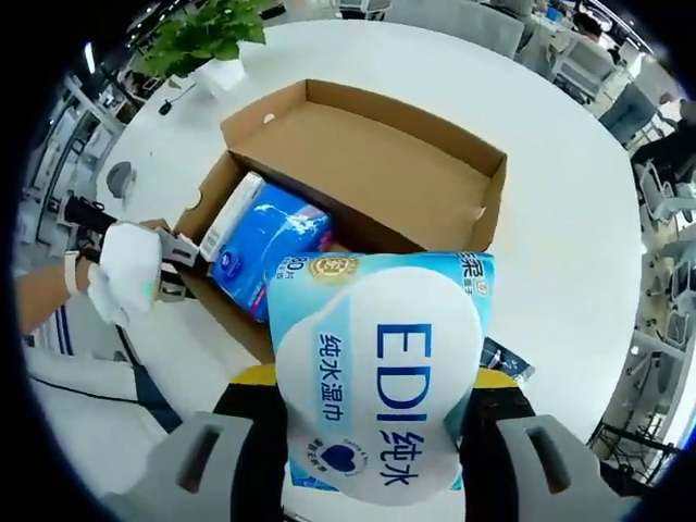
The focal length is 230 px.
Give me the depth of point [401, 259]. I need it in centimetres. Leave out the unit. 7.3
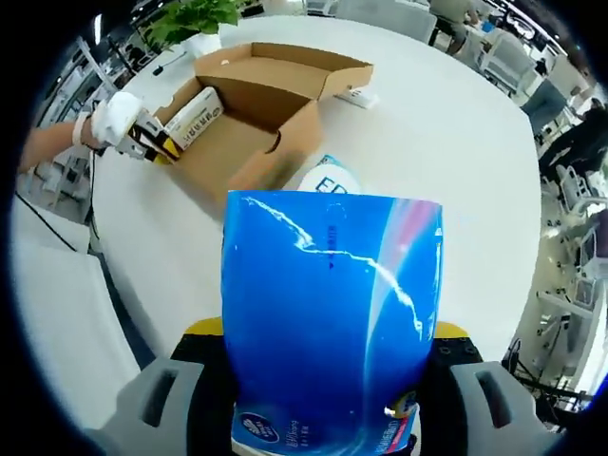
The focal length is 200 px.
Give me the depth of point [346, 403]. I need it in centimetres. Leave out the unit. 5.6
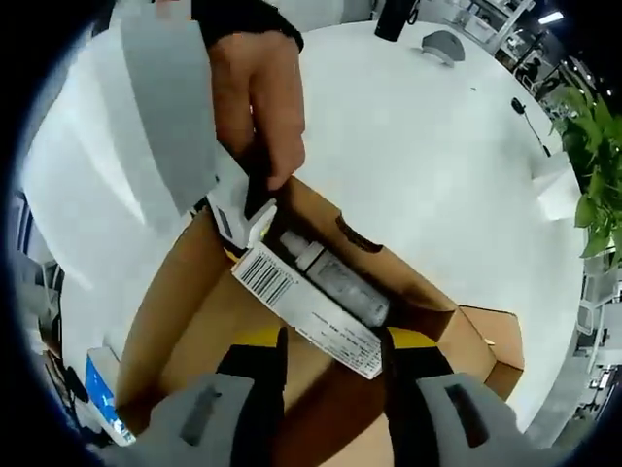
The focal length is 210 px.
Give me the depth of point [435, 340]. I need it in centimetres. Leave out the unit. 10.1
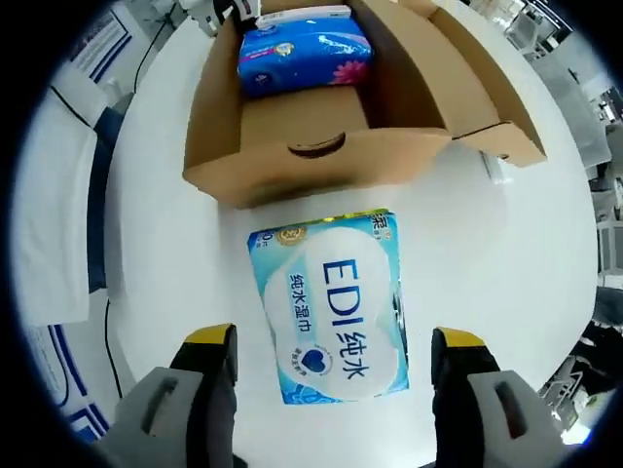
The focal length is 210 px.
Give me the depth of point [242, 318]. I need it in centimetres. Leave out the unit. 17.3
